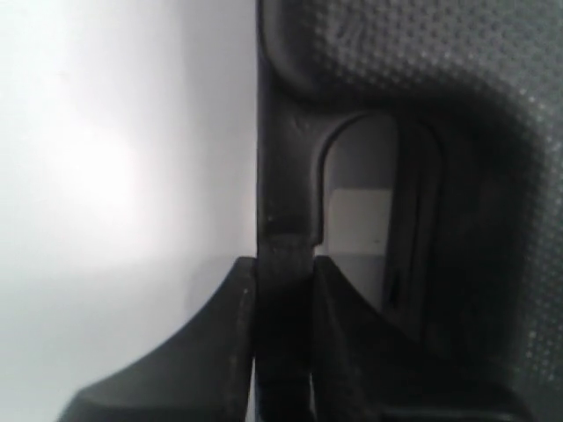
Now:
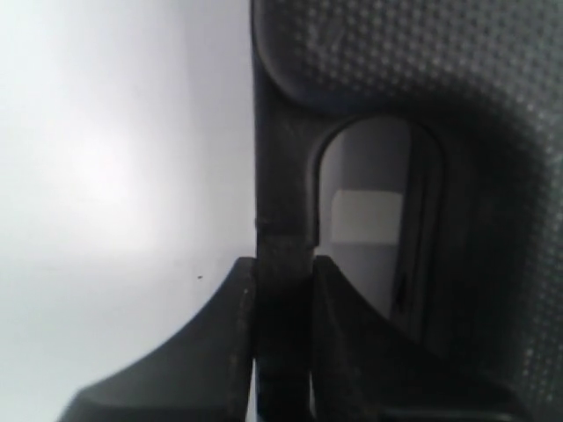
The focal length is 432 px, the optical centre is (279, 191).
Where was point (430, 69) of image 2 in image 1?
moved
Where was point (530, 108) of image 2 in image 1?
moved
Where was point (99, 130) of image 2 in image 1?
out of view
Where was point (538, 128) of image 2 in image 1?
moved
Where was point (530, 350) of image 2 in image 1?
moved
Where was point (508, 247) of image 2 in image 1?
moved
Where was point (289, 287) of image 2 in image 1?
moved
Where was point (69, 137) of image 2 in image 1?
out of view
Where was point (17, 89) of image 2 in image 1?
out of view
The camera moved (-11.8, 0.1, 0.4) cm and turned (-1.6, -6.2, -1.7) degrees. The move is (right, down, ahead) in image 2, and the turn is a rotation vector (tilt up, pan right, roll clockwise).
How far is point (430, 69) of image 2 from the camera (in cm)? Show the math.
Match in image 1: it moved, so can't triangulate
Depth by eye ~ 7.0 cm
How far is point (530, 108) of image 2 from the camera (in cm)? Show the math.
Match in image 1: it moved, so can't triangulate
Depth by eye ~ 7.2 cm
